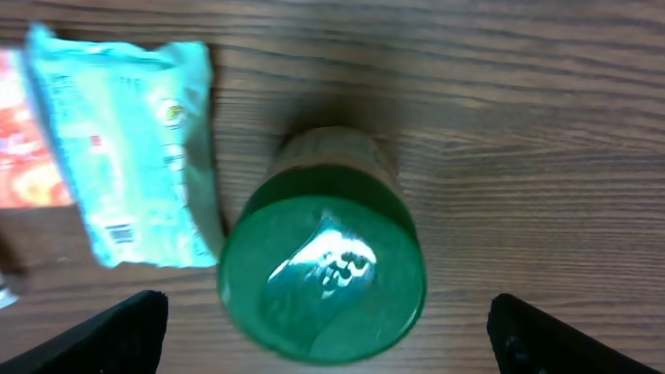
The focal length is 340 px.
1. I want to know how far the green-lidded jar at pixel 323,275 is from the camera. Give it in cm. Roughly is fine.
10
